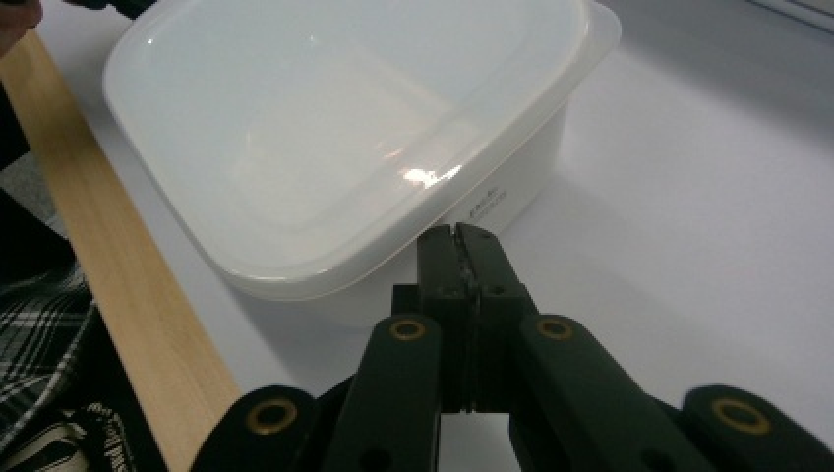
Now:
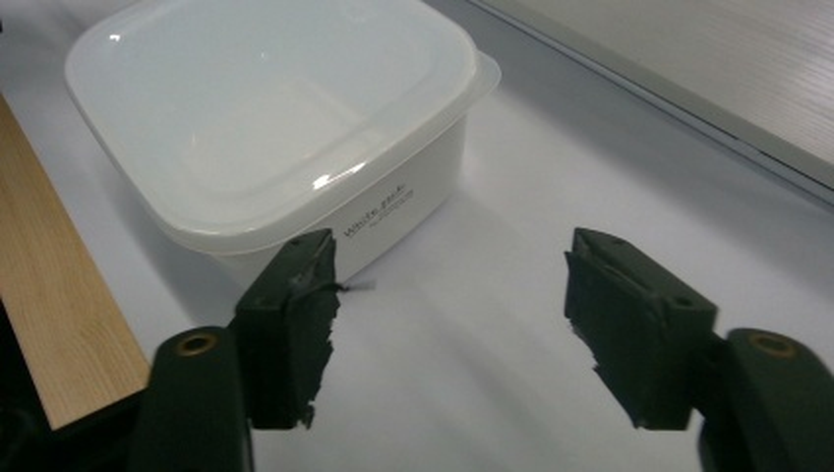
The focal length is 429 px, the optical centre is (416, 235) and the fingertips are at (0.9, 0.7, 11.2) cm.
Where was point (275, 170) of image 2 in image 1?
[348, 185]
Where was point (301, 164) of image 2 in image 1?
[384, 168]
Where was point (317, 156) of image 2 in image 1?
[403, 156]
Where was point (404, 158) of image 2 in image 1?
[506, 153]
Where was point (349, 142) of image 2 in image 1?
[438, 138]
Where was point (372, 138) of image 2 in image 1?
[464, 132]
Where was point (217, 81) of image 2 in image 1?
[266, 79]
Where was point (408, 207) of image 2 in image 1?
[499, 209]
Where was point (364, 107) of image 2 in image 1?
[450, 91]
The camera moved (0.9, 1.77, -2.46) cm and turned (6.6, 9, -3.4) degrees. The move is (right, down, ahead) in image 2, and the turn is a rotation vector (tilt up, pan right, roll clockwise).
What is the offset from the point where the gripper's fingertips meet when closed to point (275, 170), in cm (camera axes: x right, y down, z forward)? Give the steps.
Same point in image 1: (348, 185)
Lens distortion: small
With the camera's turn undone = (348, 185) rotated by (-6.6, -9, 3.4) degrees = (279, 228)
Shift in y = 228 − 170 = 58 px
Pixels from centre = 228 − 235 = -7 px
Depth = (focal length × move down − pixels from centre × move ahead) ÷ shift = (429 × 1.77 − (-7) × (-2.46)) ÷ 58 = (759.33 − 17.22) ÷ 58 = 742.11 ÷ 58 = 12.8 cm
Right of the camera = (x − centre x) × depth ÷ focal length = (275 − 416) × 12.8 ÷ 429 = -4.2 cm
Down from the camera = (y − centre y) × depth ÷ focal length = (170 − 235) × 12.8 ÷ 429 = -1.9 cm
Offset = (right, down, depth) − fingertips = (-4.2, -1.9, 12.8) − (0.9, 0.7, 11.2) = (-5.1, -2.6, 1.6) cm
Between the fingers? no
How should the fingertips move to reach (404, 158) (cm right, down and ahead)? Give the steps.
Same point in image 1: (506, 153)
Lens distortion: small
With the camera's turn undone = (506, 153) rotated by (-6.6, -9, 3.4) degrees = (440, 208)
Shift in y = 208 − 158 = 50 px
Pixels from centre = 208 − 235 = -27 px
Depth = (focal length × move down − pixels from centre × move ahead) ÷ shift = (429 × 1.77 − (-27) × (-2.46)) ÷ 50 = (759.33 − 66.42) ÷ 50 = 692.91 ÷ 50 = 13.9 cm
Right of the camera = (x − centre x) × depth ÷ focal length = (404 − 416) × 13.9 ÷ 429 = -0.4 cm
Down from the camera = (y − centre y) × depth ÷ focal length = (158 − 235) × 13.9 ÷ 429 = -2.5 cm
Offset = (right, down, depth) − fingertips = (-0.4, -2.5, 13.9) − (0.9, 0.7, 11.2) = (-1.3, -3.2, 2.7) cm
Between the fingers? no
